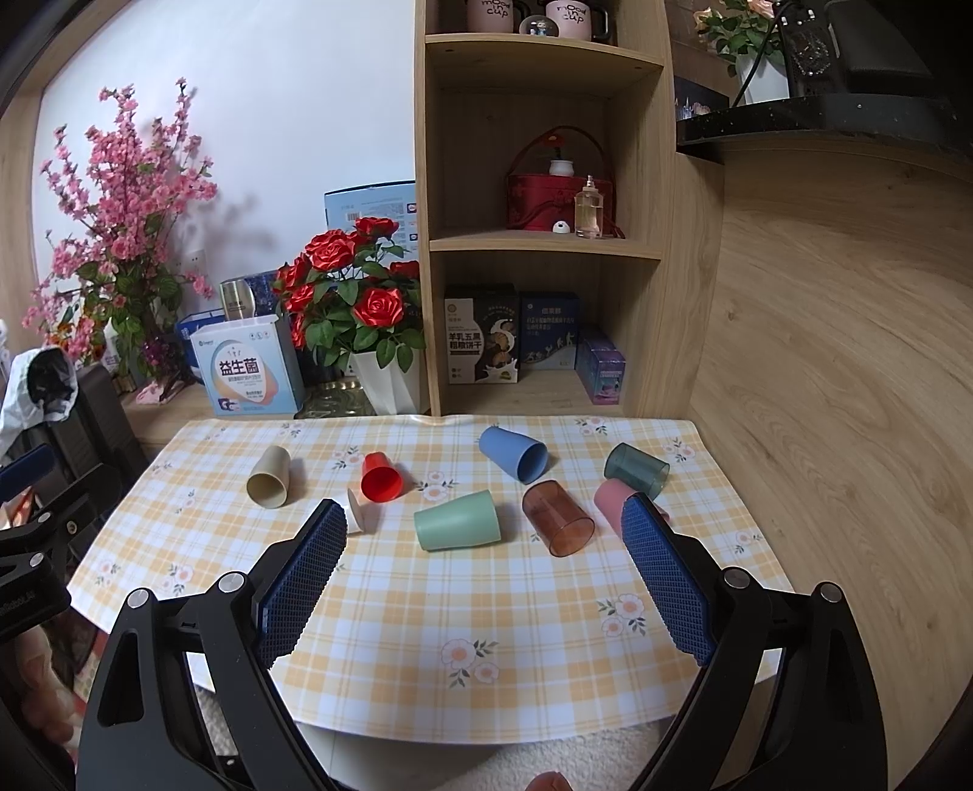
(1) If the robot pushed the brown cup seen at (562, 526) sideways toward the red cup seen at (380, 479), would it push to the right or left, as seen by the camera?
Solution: left
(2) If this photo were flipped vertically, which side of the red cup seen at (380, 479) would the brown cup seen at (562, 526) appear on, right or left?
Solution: right
